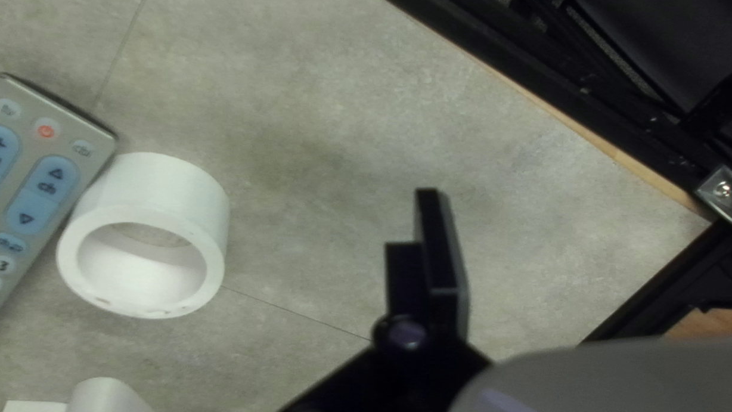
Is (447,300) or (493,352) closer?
(447,300)

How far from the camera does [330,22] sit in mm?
257

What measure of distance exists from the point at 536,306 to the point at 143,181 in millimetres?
223

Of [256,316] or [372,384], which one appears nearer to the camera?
[372,384]

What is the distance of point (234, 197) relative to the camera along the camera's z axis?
30.2cm

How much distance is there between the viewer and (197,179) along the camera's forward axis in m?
0.283

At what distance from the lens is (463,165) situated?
303 mm

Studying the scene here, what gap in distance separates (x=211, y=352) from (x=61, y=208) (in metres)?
0.128

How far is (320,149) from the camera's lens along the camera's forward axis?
0.291 metres

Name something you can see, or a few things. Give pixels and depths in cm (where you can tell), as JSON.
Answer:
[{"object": "ring", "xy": [212, 230]}, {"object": "dark table-edge rail", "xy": [492, 52], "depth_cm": 26.9}]

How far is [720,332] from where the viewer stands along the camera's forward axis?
1.155 feet

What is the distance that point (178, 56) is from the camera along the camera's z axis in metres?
0.260

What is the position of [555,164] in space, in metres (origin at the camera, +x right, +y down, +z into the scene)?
(0.092, -0.020, 0.308)

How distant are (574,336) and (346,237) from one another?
0.161 m

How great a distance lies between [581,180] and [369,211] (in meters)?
0.106

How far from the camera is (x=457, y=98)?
0.923ft

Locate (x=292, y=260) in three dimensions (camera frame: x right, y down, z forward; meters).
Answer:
(-0.037, 0.028, 0.328)

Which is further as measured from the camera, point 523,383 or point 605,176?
point 605,176
